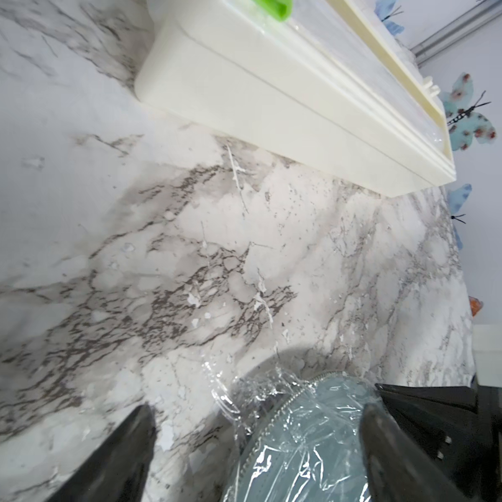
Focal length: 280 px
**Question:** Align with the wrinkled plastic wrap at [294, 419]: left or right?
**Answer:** right

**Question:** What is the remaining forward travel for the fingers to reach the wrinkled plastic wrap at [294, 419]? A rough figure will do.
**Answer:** 6 centimetres forward.

